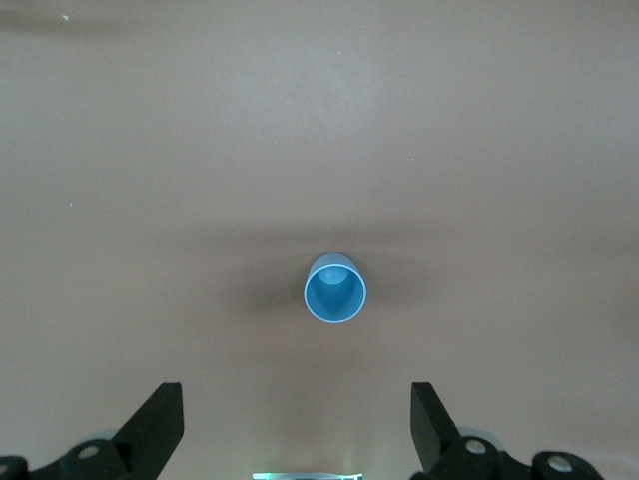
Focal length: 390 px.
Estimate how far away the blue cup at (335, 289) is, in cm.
55.4
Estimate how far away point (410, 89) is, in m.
0.513
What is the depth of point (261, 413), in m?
0.653
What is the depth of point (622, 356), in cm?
63.2
